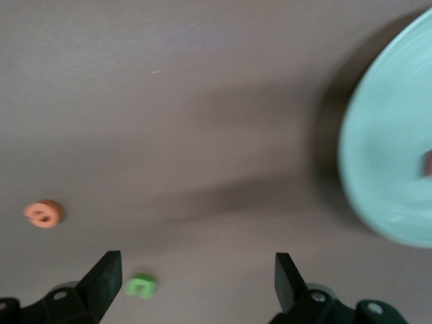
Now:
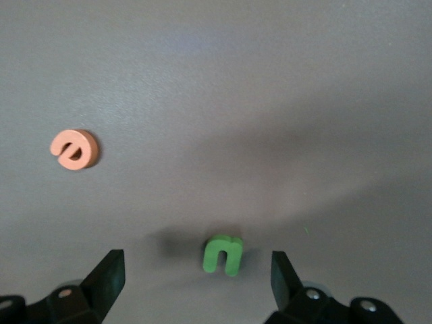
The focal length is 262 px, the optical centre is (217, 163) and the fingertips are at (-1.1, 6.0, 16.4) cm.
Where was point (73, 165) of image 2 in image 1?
[45, 225]
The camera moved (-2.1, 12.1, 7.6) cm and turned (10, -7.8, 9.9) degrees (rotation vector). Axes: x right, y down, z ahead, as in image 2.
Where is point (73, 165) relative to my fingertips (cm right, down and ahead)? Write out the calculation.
In image 1: (45, 225)
Lens distortion: small
Corrected for the turn = (45, 225) rotated by (-10, 7.8, -9.9) degrees = (99, 295)
Parallax in y = 295 - 165 = 130 px
Pixels from centre = 295 - 163 = 132 px
Depth = (focal length * move down - pixels from centre * move ahead) / parallax = (262 * 12.1 - 132 * 7.6) / 130 = (3170.2 - 1003.2) / 130 = 2167 / 130 = 16.7 cm
Right of the camera = (x - centre x) * depth / focal length = (73 - 217) * 16.7 / 262 = -9.2 cm
Down from the camera = (y - centre y) * depth / focal length = (165 - 163) * 16.7 / 262 = 0.1 cm
Offset = (right, down, depth) - fingertips = (-9.2, 0.1, 16.7) - (-1.1, 6.0, 16.4) = (-8.1, -5.9, 0.3) cm
Between the fingers? no
